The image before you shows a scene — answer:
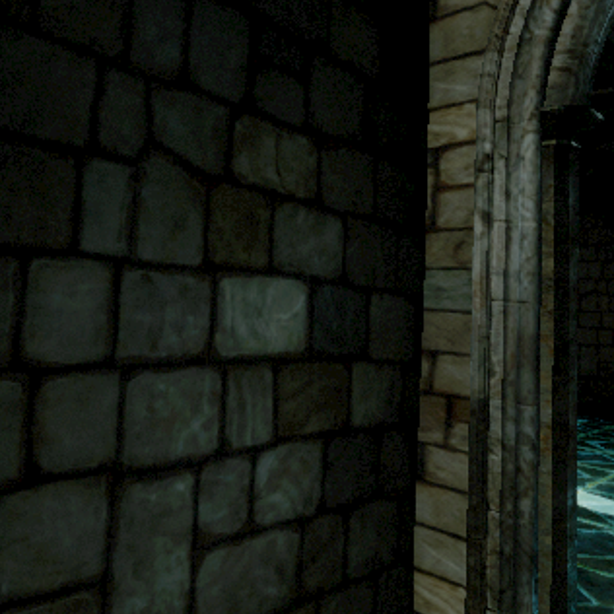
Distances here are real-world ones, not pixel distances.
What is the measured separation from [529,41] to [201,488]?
274cm

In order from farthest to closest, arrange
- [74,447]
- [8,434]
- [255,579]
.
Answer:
[255,579] > [74,447] > [8,434]

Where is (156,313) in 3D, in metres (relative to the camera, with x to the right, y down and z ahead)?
(-0.56, 0.02, 2.28)

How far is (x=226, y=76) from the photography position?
2464mm

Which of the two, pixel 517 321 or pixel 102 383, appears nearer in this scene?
pixel 102 383

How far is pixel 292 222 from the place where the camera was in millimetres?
2807

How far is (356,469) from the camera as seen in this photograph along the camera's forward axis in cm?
321

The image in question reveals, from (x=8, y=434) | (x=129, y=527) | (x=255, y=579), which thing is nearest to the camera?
(x=8, y=434)

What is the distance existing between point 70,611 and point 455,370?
220 centimetres

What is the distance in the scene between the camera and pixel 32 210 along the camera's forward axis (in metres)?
1.90

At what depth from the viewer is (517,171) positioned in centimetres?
329

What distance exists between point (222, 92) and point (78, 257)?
0.93 meters

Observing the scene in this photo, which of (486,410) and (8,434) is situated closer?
(8,434)

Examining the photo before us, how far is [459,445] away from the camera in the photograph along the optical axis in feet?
11.4

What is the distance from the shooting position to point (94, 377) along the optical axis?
6.89 feet

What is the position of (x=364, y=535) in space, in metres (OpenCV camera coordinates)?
(0.27, 1.12, 3.27)

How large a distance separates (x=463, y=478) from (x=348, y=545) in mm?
723

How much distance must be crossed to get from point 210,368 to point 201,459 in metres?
0.35

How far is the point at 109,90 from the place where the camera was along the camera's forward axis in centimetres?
207

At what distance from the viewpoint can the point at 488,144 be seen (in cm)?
329

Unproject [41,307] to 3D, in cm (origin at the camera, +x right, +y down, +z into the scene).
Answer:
(-85, 0, 194)

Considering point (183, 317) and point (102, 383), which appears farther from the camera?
point (183, 317)

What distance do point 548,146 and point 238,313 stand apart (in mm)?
1949
